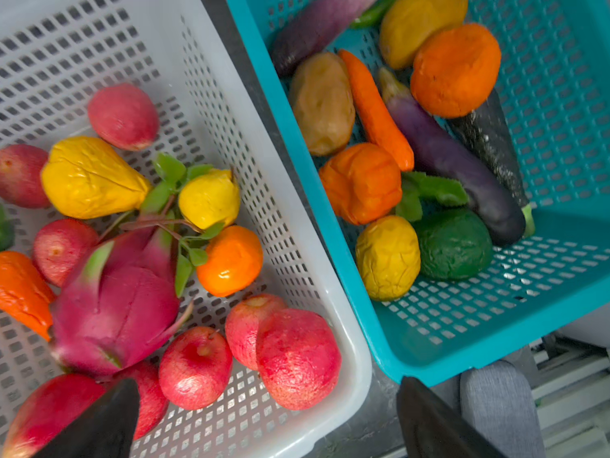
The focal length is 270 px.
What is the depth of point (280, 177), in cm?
19.0
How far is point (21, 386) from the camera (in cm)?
21.0
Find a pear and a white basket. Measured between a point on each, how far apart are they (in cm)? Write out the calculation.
Pear: at (92, 178), depth ≈ 22.7 cm
White basket: at (41, 21), depth ≈ 20.1 cm
Offset in the image plane ≈ 10.5 cm
Depth offset = 22.7 - 20.1 = 2.6 cm
Distance = √(offset in the image plane² + depth offset²) = √(10.5² + 2.6²) = 10.8 cm
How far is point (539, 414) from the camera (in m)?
0.298
